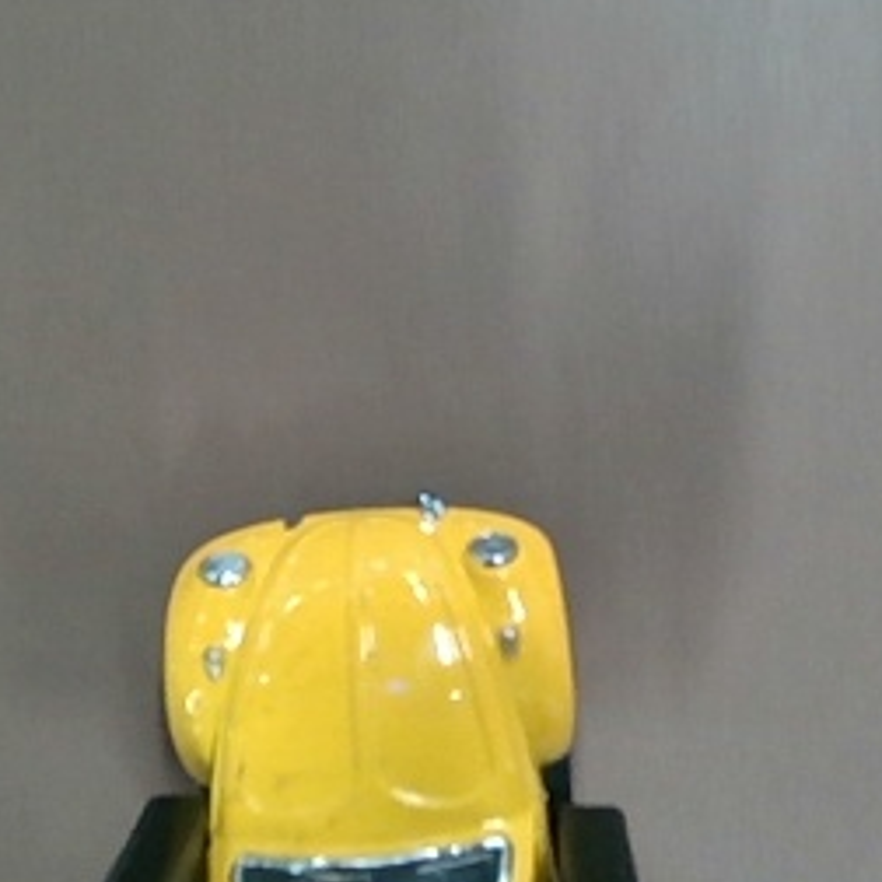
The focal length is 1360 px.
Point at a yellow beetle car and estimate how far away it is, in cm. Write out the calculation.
Position in the image: (369, 670)
Opposite edges: (211, 861), (551, 861)
Span in pixels = 551 − 211 = 340 px
Physical span ≈ 3.6 cm
Depth = focal length × physical span / span in pixels = 1360 × 3.6 / 340 = 14.4 cm
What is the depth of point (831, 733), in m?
0.173
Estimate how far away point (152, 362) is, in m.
0.170
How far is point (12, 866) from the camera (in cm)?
17.2
